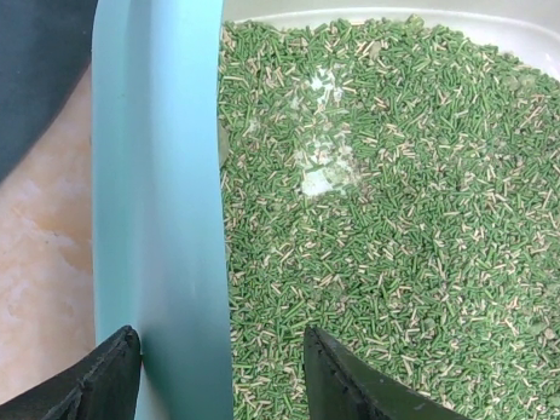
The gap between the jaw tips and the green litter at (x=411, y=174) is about 7.6 in.
